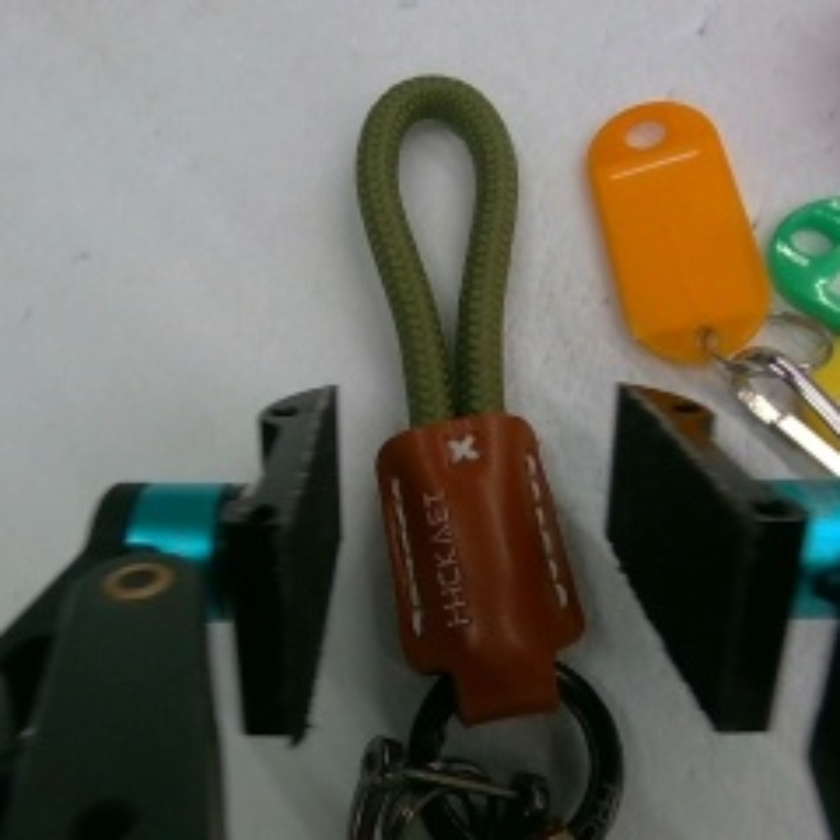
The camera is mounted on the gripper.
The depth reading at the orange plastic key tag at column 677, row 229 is 120 mm.
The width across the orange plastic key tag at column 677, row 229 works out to 22 mm.
